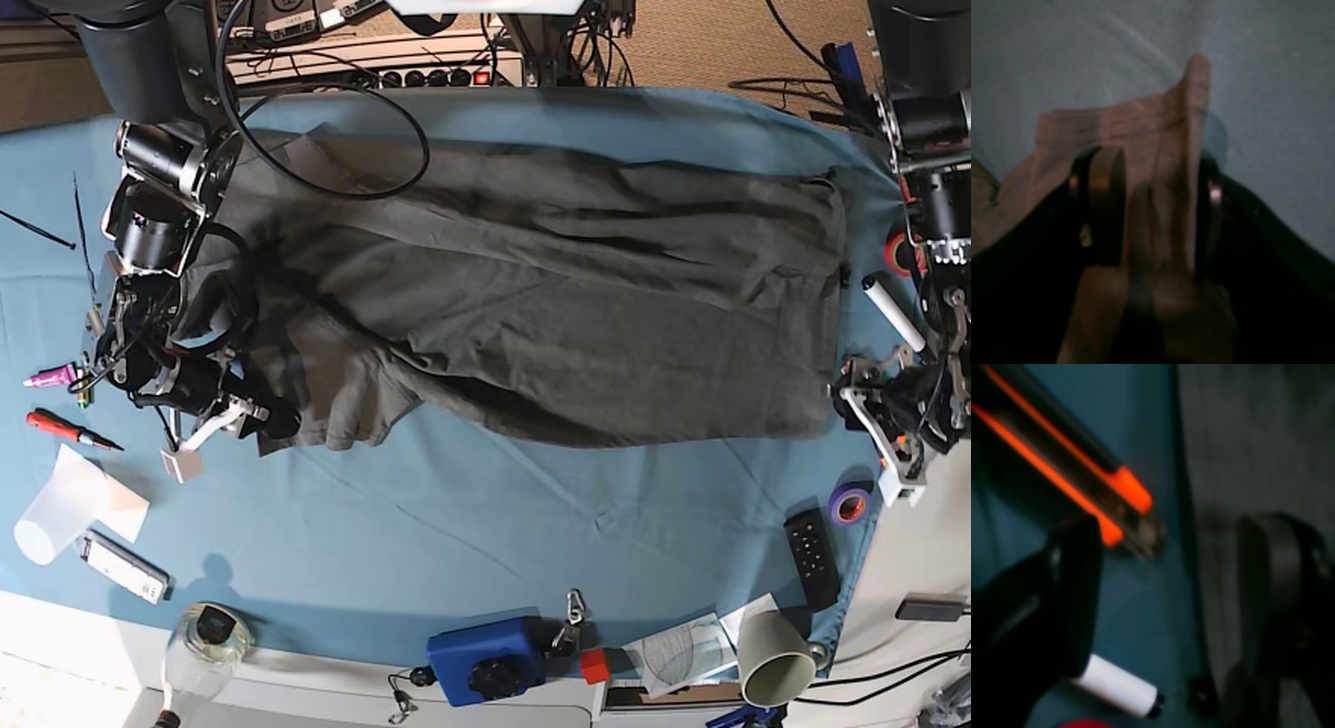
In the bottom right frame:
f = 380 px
[request] Distance of the orange knife seen at (1042,449) from the lens? Use a full sentence.
[reply] The camera is separated from the orange knife seen at (1042,449) by 163 millimetres.
[request] Depth of point (1241,711) from the viewer? Use a full sentence.
[reply] Relative to the camera, point (1241,711) sits at a depth of 196 millimetres.
[request] Less than 500 millimetres between the lens and point (997,557)? (Y/N)
[reply] Y
[request] Does point (1189,687) lie farther from the camera than point (1068,497)? (Y/N)
[reply] Y
[request] Looking at this photo, what's the depth of point (1161,526)? Use a full sentence.
[reply] Point (1161,526) has a depth from the camera of 179 millimetres.
[request] I'd like the distance from the camera to point (1082,400). Use a full sentence.
[reply] From the lens, point (1082,400) is about 170 millimetres away.
[request] From where this photo was taken, how far away is point (1275,369)? Use a full sentence.
[reply] Point (1275,369) lies at roughly 159 millimetres from the camera.
